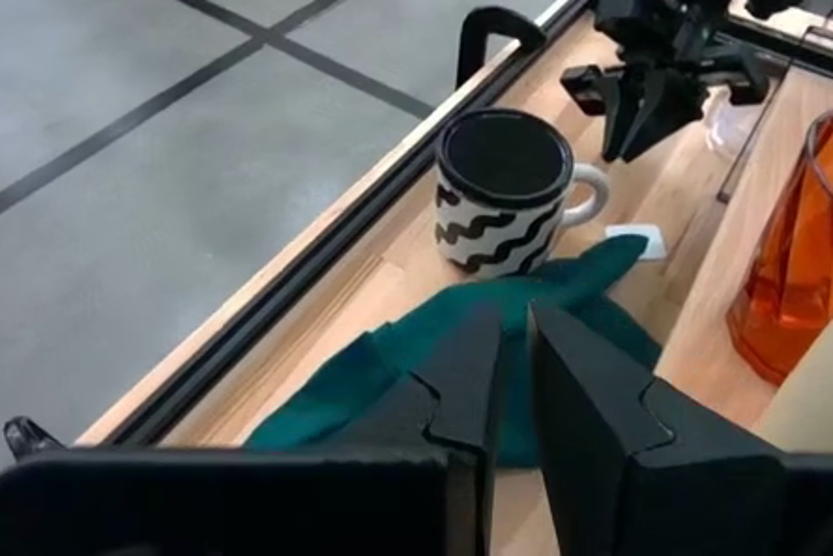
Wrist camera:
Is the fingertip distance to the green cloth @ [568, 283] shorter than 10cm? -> No
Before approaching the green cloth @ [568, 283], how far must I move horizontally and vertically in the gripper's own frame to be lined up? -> Right: 6.3cm and down: 13.6cm
